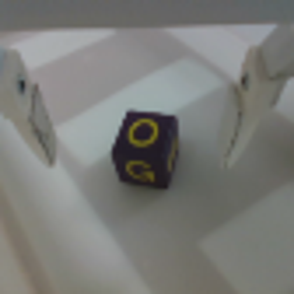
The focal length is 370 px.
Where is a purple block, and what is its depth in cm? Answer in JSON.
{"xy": [148, 152], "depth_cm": 23.0}
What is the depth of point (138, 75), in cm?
32.9
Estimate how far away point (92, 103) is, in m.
0.310
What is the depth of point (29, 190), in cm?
25.7
